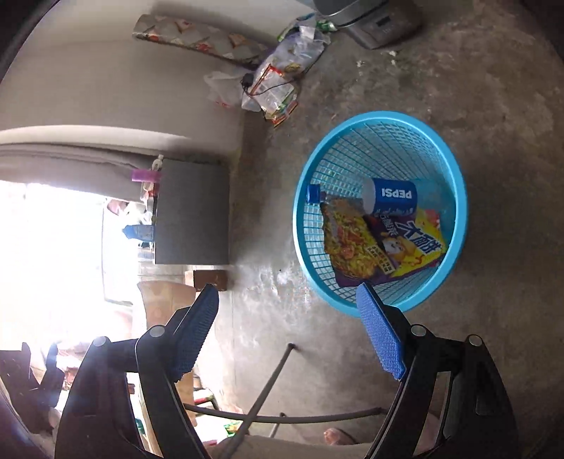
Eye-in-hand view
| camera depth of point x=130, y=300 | 186.5 cm. |
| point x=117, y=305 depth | 170.8 cm. |
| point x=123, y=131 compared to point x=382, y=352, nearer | Point x=382, y=352. |
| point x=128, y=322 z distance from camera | 175.9 cm. |
